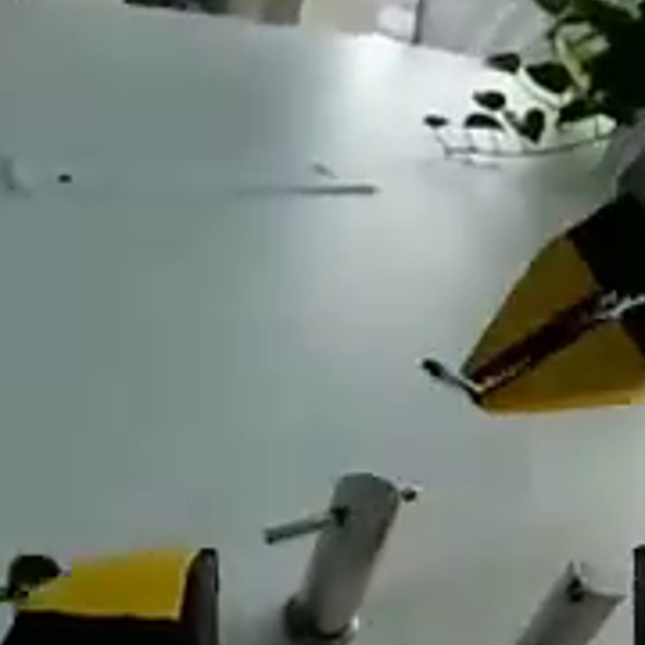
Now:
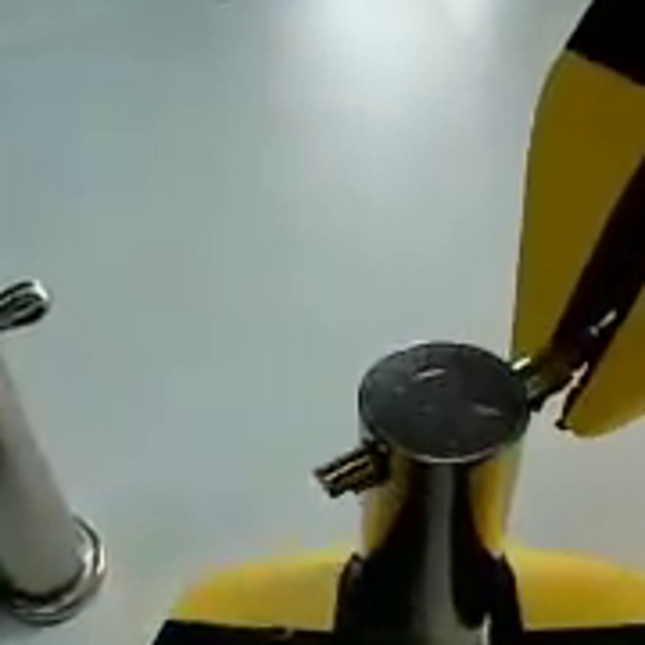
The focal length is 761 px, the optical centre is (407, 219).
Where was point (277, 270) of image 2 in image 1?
[421, 458]
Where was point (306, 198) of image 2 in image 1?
[432, 408]
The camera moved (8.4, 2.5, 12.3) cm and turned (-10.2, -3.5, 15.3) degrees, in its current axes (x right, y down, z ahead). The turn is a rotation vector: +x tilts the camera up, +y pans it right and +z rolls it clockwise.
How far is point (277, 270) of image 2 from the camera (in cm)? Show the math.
In image 1: (421, 458)
Lens distortion: too large to triangulate
Estimated depth: about 21.5 cm
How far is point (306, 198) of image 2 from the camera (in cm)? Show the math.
In image 1: (432, 408)
Lens distortion: small
Without the rotation = (432, 408) rotated by (10.2, 3.5, -15.3) degrees = (507, 252)
Disparity in x = 507 - 306 = 201 px
Pixels from centre = 507 - 407 = 100 px
Depth = (focal length * move right - pixels from centre * move ahead) / disparity = (761 * 8.4 - 100 * 12.3) / 201 = (6392.4 - 1230) / 201 = 5162.4 / 201 = 25.7 cm
